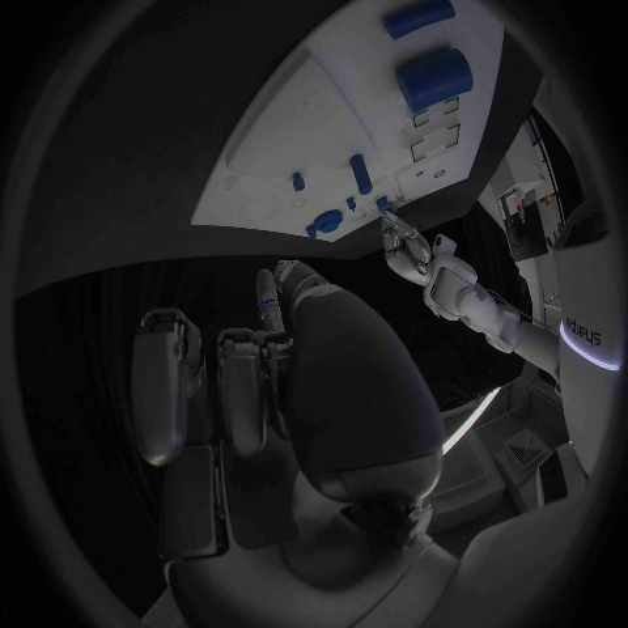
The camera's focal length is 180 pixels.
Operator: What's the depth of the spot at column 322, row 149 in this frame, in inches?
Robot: About 5.8 in.
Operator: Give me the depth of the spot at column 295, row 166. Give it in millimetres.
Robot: The spot at column 295, row 166 sits about 162 mm away.
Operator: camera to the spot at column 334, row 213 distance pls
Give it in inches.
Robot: The spot at column 334, row 213 sits about 12.3 in away.
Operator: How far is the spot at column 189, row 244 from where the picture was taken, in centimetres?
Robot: About 24.5 cm.
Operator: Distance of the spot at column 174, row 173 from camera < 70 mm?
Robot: no
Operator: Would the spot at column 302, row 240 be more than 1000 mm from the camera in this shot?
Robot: no
